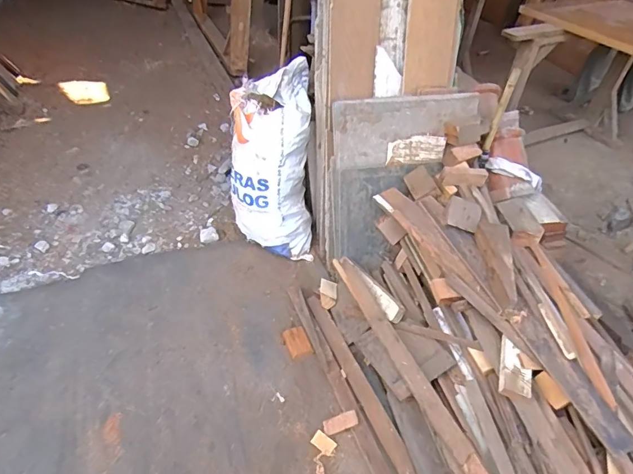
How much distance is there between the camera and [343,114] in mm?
1583

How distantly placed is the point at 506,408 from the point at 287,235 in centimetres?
104.2

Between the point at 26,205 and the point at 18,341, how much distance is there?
2.548 feet

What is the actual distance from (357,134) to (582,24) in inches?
55.56

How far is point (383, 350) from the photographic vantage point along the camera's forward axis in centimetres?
142.4

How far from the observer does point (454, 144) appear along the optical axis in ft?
5.382

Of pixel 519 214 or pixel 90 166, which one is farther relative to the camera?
pixel 90 166

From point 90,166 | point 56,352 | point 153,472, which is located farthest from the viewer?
point 90,166

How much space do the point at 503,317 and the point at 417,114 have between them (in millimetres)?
817

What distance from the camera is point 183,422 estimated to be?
1.417 meters

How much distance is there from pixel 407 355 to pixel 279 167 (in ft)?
2.799

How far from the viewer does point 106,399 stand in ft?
4.755

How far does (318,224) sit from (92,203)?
1.161m

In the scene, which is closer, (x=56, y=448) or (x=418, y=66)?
(x=56, y=448)

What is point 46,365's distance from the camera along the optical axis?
1.493 meters

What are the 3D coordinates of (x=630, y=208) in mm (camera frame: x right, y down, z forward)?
(1618, -149, 2266)

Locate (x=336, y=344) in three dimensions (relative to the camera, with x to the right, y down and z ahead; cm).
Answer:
(7.2, 39.8, 160.7)

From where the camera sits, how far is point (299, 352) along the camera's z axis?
5.229ft

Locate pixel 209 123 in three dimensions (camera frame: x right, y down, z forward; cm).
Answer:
(-68.9, -72.9, 274.5)

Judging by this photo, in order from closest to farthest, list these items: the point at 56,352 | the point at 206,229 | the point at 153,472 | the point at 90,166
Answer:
the point at 153,472 < the point at 56,352 < the point at 206,229 < the point at 90,166

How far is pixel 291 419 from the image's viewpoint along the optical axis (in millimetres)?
1438

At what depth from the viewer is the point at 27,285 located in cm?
174.8

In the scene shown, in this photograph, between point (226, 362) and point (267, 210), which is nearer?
point (226, 362)
